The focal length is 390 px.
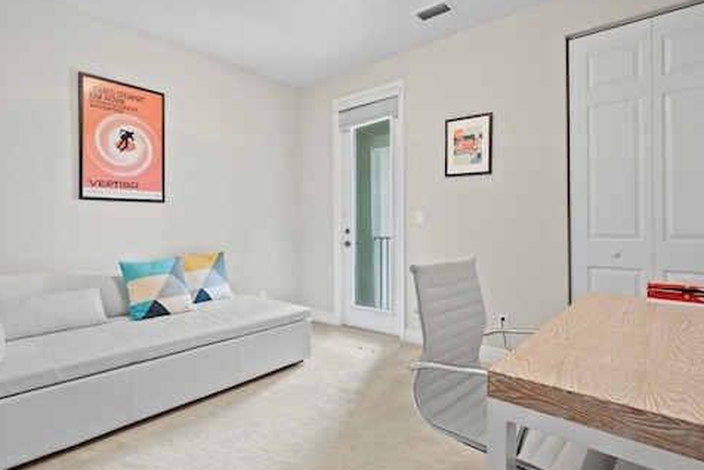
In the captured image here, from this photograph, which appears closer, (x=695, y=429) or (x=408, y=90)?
(x=695, y=429)

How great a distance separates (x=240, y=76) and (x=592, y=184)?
3289 mm

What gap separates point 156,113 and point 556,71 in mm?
3173

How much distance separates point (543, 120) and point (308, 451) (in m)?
2.73

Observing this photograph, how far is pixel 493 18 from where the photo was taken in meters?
3.14

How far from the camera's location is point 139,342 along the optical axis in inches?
86.8

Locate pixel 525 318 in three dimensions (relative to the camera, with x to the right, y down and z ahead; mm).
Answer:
(1304, 630, 3087)

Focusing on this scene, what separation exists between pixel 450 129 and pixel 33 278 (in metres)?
3.31

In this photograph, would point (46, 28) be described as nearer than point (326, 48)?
Yes

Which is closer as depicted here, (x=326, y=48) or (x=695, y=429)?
(x=695, y=429)

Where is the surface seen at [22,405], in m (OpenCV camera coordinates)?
(-1.51, 0.78, 1.72)

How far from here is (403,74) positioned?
373cm

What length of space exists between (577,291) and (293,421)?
7.04 feet

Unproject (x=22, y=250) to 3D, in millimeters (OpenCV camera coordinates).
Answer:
(-2255, 105, 2536)

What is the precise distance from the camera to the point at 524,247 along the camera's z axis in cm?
309

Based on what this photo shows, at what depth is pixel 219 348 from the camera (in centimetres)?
253

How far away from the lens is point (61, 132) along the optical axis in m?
2.71

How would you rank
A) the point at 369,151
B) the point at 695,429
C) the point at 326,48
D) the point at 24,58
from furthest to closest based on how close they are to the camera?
1. the point at 369,151
2. the point at 326,48
3. the point at 24,58
4. the point at 695,429

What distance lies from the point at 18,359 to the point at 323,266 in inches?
115

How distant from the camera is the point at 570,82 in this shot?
291 centimetres

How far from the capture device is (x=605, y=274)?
9.21 feet

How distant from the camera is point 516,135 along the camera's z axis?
3.11 meters

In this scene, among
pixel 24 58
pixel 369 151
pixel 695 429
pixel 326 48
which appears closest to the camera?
pixel 695 429
